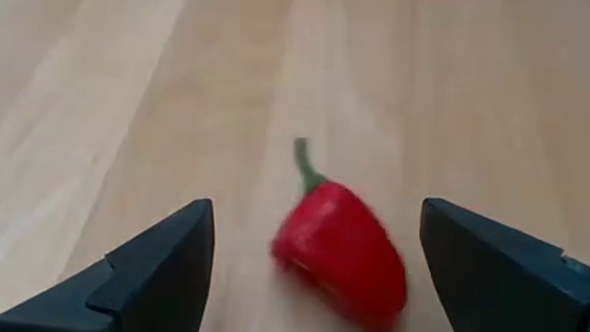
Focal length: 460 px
How far is point (575, 162) from where the picture was taken, in cm? A rough figure will do. Reply in plain English. I'd say 16 cm.
What's the camera's distance to point (252, 156), in cm? A rough figure will do. Reply in plain English. Depth: 15 cm.
From the camera, how far is point (98, 187), in cm? A rough figure will do. Reply in plain English. Roughly 15 cm from the viewpoint.
